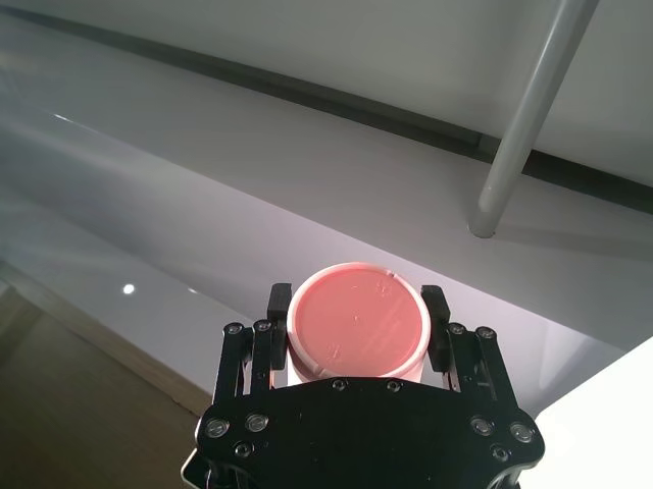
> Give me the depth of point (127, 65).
119.8 cm
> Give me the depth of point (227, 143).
92.4 cm
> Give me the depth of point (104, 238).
139.7 cm
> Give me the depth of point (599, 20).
63.9 cm
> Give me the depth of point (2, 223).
150.3 cm
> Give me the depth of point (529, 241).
73.9 cm
